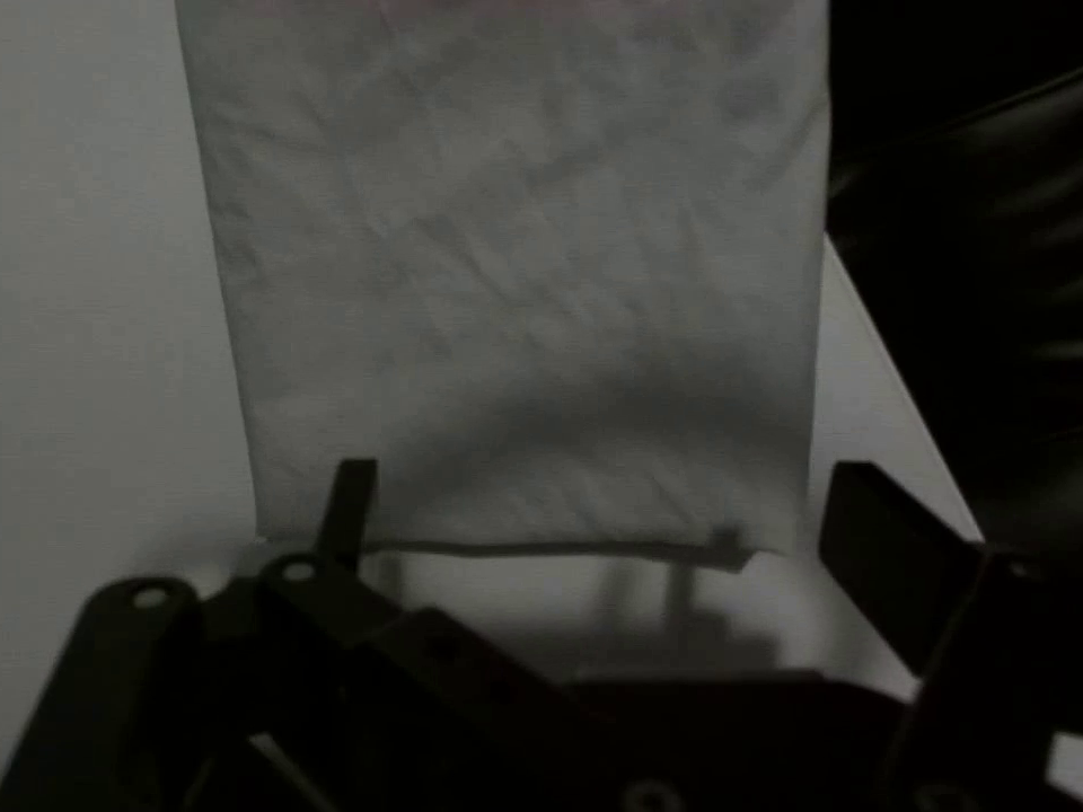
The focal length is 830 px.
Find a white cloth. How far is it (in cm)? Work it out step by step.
Location: (527, 258)
Endpoints: (220, 275), (818, 275)
Size in pixels = 818 − 220 = 598 px
Physical size ≈ 17.6 cm
Distance from the camera = focal length × physical size / size in pixels = 830 × 17.6 / 598 = 24.4 cm
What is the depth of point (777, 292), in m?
0.220
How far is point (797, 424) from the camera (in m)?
0.230
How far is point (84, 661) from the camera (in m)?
0.096
